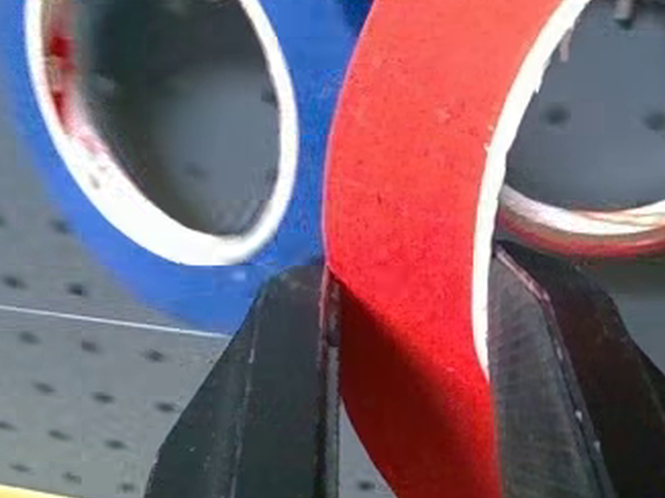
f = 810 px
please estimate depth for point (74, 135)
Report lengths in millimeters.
It's about 195 millimeters away.
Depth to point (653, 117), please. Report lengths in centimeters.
Looks like 18.7 centimeters.
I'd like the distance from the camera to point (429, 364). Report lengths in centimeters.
That's 9.4 centimeters.
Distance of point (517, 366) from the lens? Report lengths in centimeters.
The depth is 8.2 centimeters.
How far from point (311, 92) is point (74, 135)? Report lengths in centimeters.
Looks like 7.7 centimeters.
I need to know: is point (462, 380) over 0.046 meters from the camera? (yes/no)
yes
